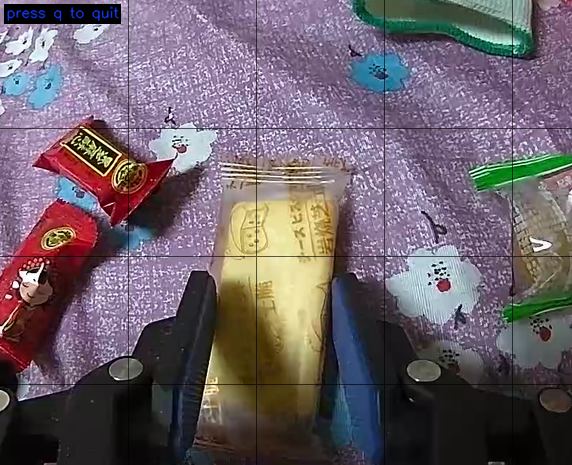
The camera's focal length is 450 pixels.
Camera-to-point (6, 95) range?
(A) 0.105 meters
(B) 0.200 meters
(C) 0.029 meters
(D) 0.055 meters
(B)
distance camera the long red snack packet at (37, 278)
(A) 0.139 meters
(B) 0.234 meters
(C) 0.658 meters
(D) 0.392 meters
(A)
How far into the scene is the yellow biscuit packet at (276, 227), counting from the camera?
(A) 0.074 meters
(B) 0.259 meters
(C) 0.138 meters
(C)
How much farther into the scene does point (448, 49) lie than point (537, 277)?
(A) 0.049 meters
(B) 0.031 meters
(A)
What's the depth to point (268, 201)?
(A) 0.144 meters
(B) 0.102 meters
(A)
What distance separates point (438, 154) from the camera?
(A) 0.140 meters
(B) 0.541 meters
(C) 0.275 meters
(A)
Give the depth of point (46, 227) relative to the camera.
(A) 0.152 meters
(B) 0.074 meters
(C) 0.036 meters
(A)
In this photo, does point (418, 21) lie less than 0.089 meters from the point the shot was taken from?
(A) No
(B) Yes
(A)
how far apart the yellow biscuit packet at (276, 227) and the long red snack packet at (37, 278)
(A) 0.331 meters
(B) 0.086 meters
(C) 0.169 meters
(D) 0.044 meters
(B)
